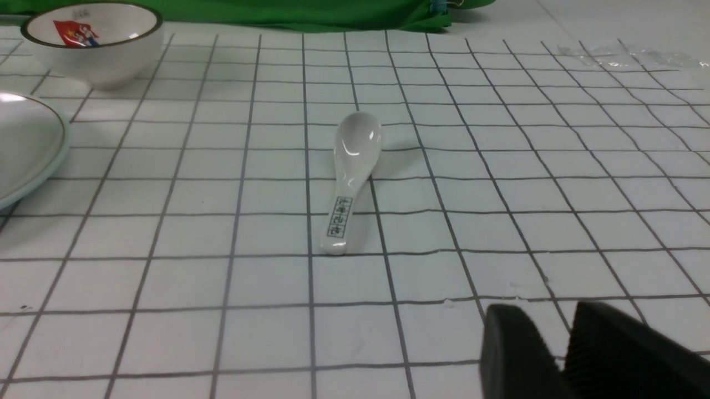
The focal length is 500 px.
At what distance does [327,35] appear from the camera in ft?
1.97

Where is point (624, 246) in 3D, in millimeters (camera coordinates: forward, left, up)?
(346, -177, -26)

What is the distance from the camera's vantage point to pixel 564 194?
38.9 cm

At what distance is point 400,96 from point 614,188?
211 millimetres

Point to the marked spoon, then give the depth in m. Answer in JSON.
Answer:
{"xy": [349, 172], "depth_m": 0.373}

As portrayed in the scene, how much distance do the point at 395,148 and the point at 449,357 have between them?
0.662ft

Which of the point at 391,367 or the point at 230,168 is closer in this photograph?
the point at 391,367

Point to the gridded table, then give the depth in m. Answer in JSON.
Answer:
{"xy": [266, 282], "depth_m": 0.298}

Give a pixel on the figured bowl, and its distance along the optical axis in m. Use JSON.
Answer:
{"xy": [106, 57], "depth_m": 0.411}

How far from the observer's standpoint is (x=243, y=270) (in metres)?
0.30

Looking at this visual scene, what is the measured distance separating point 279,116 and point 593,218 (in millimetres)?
270

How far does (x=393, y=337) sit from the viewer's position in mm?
275

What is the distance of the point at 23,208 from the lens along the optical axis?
0.33 meters

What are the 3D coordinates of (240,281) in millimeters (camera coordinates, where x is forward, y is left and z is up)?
(297, 74, -43)

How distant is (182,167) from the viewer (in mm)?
378

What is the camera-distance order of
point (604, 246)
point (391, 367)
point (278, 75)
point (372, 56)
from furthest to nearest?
point (372, 56)
point (278, 75)
point (604, 246)
point (391, 367)

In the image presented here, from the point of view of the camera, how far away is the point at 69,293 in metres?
0.28

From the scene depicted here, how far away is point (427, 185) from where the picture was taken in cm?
38.4

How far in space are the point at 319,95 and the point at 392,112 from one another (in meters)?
0.07

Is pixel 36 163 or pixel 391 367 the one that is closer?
pixel 391 367
